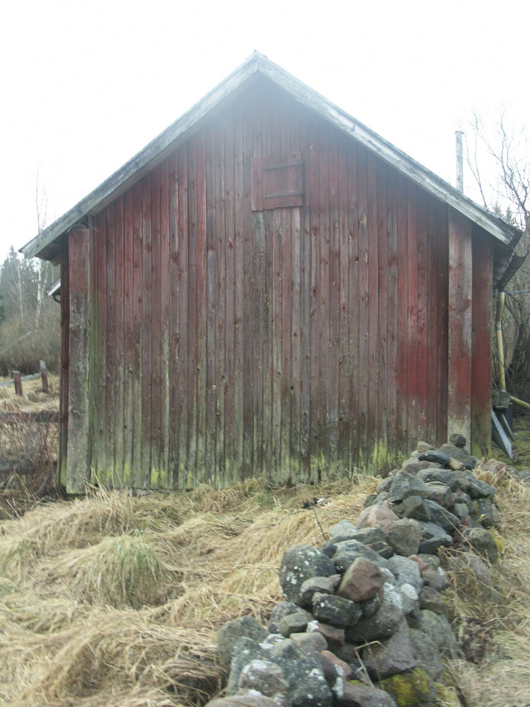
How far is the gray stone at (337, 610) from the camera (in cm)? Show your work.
Edges: (311, 600), (362, 615)
Real span ~ 22.7 cm
Span in pixels = sqrt((362 - 311)**2 + (615 - 600)**2) = 53 px
Focal length ~ 580 px
Depth = focal length * real span / span in pixels = 580 * 22.7 / 53 = 248.4 cm
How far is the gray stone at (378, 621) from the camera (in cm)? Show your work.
Edges: (347, 641), (397, 607)
Real span ~ 26.9 cm
Span in pixels = sqrt((397 - 347)**2 + (641 - 607)**2) = 60 px
Depth = focal length * real span / span in pixels = 580 * 26.9 / 60 = 260.0 cm
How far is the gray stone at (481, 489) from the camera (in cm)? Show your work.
Edges: (463, 479), (494, 491)
Real span ~ 26.0 cm
Span in pixels = sqrt((494 - 463)**2 + (491 - 479)**2) = 33 px
Depth = focal length * real span / span in pixels = 580 * 26.0 / 33 = 457.0 cm
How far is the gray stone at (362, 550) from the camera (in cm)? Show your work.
Edges: (335, 566), (386, 559)
Real span ~ 26.6 cm
Span in pixels = sqrt((386 - 335)**2 + (566 - 559)**2) = 51 px
Depth = focal length * real span / span in pixels = 580 * 26.6 / 51 = 302.5 cm
